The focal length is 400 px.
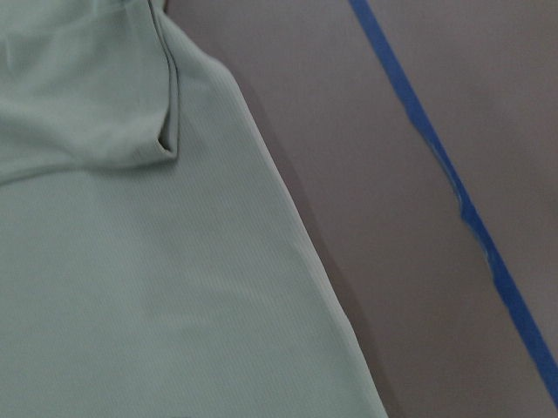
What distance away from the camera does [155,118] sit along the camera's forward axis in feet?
0.891

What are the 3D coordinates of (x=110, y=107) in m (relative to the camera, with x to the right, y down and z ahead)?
(-0.123, -0.073, 0.292)

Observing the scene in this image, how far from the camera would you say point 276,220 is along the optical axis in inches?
9.92

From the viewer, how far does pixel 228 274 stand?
0.848ft

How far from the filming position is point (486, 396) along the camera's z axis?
0.718 ft

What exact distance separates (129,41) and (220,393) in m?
0.248

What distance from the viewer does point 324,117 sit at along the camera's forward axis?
0.841ft

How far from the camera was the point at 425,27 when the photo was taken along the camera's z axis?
0.246m

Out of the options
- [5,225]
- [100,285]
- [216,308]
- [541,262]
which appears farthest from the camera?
[5,225]

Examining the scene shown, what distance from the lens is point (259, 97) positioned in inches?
10.56

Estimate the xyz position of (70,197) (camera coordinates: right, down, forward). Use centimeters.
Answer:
(-15.4, -0.8, 29.7)

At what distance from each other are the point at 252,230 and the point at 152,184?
0.081 meters

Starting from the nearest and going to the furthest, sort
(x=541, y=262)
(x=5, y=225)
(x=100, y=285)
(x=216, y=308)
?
1. (x=541, y=262)
2. (x=216, y=308)
3. (x=100, y=285)
4. (x=5, y=225)

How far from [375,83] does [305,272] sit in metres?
0.125

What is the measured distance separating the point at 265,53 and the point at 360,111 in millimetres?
77

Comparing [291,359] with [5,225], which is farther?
[5,225]

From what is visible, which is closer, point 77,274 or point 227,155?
point 227,155

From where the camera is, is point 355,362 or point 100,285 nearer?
point 355,362

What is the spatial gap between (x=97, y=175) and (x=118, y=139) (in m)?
0.037

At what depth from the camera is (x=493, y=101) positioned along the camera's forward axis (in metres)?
0.233

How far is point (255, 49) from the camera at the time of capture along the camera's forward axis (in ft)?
0.895

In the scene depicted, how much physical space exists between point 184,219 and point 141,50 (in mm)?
125

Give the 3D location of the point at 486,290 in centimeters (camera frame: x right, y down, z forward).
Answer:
(11.5, 4.6, 22.4)
